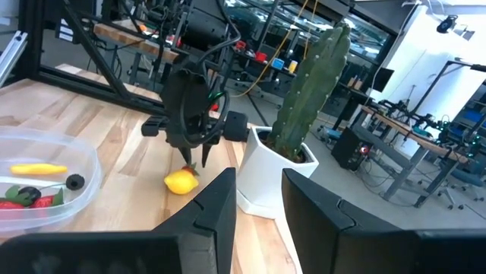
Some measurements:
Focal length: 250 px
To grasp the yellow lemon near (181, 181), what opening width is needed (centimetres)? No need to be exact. 5 cm
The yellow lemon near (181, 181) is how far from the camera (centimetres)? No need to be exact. 43 cm
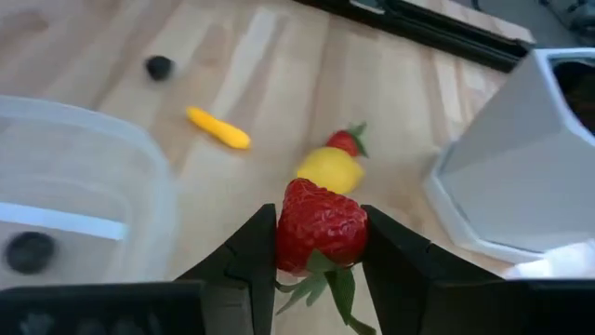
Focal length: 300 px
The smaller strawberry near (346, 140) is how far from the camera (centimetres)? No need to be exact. 27 cm
